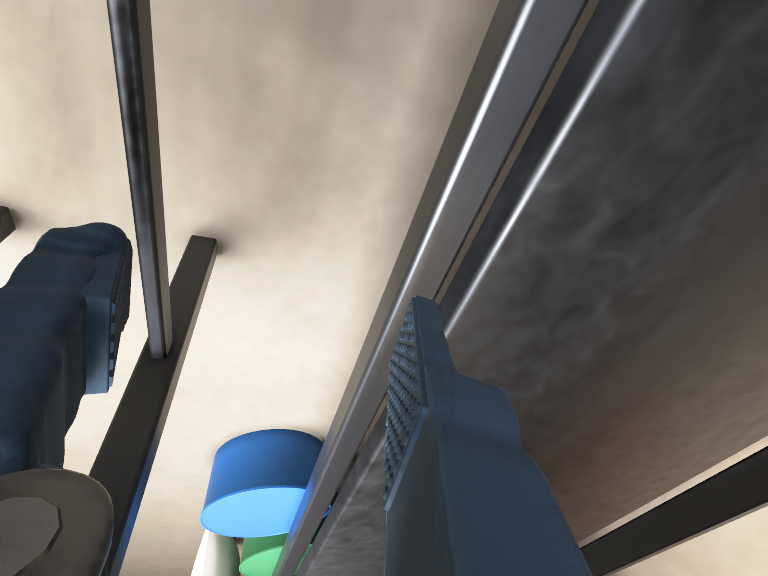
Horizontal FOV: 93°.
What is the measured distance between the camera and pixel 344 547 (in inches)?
40.00

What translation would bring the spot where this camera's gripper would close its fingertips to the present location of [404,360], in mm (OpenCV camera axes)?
(0, 5, -34)

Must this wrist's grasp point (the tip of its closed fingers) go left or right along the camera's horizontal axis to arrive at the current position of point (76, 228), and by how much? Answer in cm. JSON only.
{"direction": "left", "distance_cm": 9.4}

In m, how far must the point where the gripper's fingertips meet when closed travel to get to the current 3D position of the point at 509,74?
0.307

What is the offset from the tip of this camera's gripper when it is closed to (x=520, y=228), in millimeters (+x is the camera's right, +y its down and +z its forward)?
(141, -81, 246)

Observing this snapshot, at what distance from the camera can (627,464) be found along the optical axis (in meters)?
0.961

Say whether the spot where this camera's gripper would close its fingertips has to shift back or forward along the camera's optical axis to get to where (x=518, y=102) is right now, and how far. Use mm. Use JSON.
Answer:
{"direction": "forward", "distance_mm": 209}

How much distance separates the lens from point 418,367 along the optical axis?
9.1 centimetres

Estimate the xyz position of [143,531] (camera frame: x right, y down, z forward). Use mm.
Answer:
(-1076, 1089, 1623)

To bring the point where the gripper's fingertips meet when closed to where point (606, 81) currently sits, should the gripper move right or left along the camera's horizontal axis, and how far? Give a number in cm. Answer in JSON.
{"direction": "right", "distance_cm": 18.1}

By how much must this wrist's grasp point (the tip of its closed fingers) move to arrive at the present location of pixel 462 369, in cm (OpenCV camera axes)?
(11.2, 10.6, 40.1)

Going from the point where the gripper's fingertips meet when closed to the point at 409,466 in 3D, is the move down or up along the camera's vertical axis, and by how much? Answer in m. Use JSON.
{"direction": "down", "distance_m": 0.022}

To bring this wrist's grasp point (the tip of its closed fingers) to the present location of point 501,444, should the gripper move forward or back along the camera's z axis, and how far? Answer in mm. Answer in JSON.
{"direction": "back", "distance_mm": 74}

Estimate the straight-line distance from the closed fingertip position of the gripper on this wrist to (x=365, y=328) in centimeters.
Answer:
87.1

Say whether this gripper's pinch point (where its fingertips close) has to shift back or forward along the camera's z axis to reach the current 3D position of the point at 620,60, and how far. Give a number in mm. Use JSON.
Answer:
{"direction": "forward", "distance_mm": 152}

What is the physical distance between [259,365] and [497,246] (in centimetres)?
83.7

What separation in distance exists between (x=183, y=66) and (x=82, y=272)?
2.051 feet

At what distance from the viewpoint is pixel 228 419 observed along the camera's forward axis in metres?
1.178

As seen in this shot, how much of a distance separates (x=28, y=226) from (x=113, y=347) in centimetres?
84.5

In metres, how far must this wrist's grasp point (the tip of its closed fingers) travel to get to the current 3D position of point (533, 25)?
0.320
